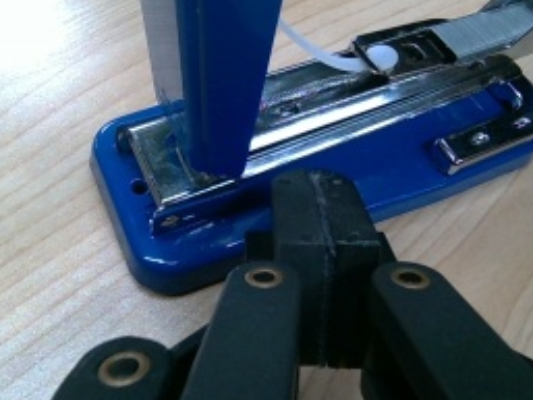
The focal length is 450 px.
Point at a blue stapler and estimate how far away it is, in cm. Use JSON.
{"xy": [419, 125], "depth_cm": 12.2}
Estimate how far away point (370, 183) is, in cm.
11.9
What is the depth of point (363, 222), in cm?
6.7
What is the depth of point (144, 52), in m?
0.148
